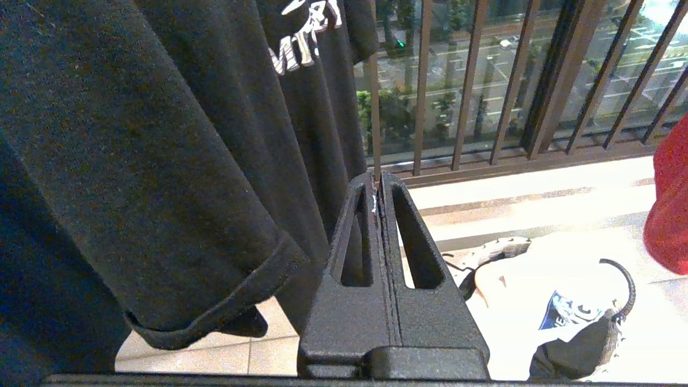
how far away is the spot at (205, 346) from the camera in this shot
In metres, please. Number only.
1.11
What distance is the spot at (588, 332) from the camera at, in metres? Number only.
0.76
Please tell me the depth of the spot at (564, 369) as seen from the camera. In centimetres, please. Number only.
73
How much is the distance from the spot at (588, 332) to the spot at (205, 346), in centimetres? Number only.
105
